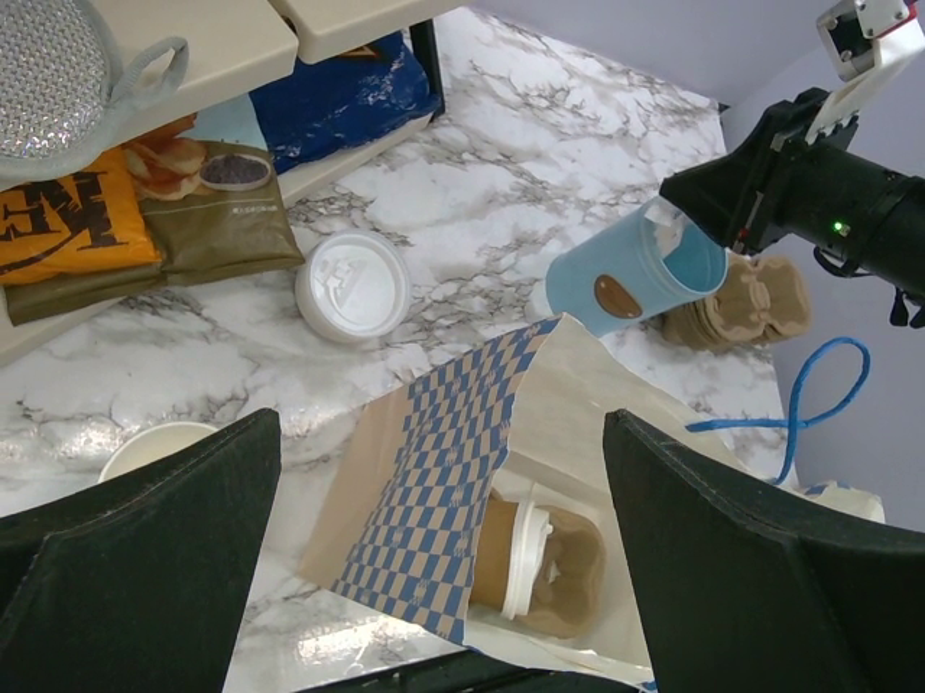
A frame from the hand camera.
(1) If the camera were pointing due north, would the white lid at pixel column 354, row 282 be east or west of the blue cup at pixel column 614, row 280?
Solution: West.
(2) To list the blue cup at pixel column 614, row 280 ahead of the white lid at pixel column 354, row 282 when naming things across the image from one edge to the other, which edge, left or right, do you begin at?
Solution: Right.
